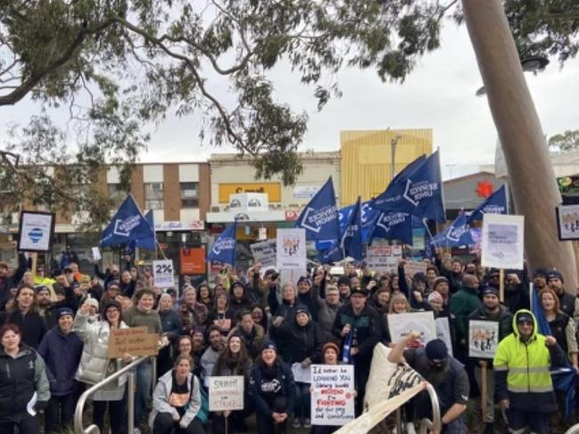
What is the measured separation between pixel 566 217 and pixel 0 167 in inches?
519

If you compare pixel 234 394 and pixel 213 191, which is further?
pixel 213 191

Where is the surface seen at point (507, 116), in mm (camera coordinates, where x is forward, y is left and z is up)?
(11401, -3778, 1750)

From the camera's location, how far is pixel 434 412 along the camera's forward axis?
5641 mm

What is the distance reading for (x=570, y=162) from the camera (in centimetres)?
3820

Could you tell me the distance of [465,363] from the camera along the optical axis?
325 inches

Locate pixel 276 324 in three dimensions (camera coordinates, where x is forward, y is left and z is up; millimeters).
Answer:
(8570, 175, -1408)

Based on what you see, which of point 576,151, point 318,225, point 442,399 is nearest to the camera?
point 442,399

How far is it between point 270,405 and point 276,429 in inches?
11.5

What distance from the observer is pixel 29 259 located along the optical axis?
42.0 feet

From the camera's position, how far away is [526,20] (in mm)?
14543

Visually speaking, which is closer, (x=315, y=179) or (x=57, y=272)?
(x=57, y=272)

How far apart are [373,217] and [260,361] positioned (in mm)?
6616

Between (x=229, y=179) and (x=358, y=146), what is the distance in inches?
346

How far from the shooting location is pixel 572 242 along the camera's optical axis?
11839 mm

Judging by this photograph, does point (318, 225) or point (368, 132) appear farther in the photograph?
point (368, 132)

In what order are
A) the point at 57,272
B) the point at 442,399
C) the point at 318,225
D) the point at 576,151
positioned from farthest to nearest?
the point at 576,151 > the point at 57,272 > the point at 318,225 > the point at 442,399

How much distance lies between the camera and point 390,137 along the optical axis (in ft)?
146

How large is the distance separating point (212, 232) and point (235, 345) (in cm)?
2966

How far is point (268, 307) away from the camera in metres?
10.5

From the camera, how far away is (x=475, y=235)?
2124 centimetres

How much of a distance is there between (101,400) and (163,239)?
29152 millimetres

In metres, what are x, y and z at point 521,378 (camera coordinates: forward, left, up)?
(6.91, -2.44, -1.70)
